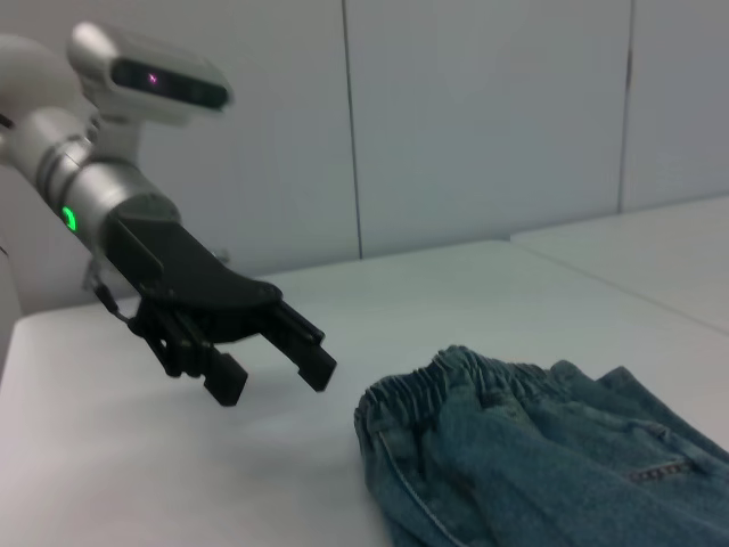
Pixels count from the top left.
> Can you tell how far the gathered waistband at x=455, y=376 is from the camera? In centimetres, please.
41.3 centimetres
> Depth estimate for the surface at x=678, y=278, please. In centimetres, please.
70.6 centimetres
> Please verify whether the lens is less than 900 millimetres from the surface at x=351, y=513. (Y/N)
Y
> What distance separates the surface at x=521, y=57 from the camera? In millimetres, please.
823 millimetres
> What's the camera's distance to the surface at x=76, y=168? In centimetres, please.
42.3 centimetres
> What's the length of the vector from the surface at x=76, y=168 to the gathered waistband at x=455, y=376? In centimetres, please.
26.1 centimetres
